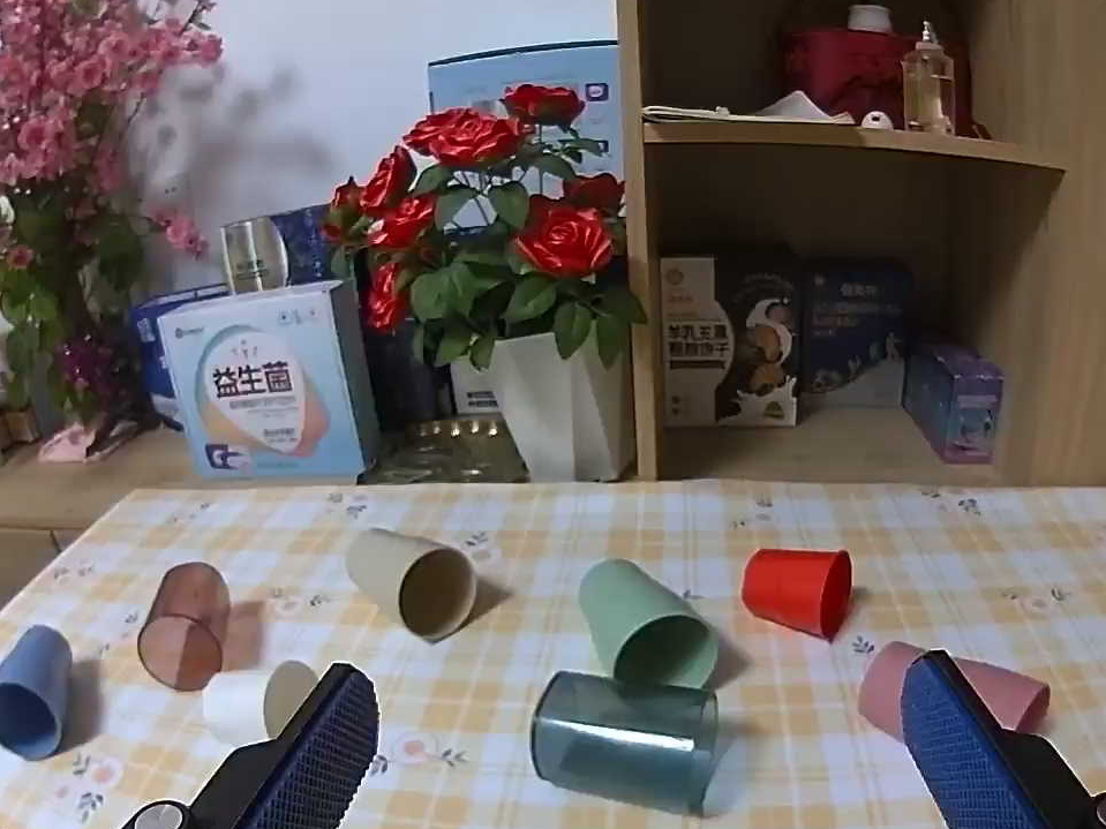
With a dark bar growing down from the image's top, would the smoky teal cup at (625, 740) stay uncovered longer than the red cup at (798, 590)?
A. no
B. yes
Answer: B.
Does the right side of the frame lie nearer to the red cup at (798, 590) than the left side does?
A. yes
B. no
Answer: A.
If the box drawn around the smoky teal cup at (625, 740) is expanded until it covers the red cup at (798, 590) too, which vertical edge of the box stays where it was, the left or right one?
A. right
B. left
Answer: B.
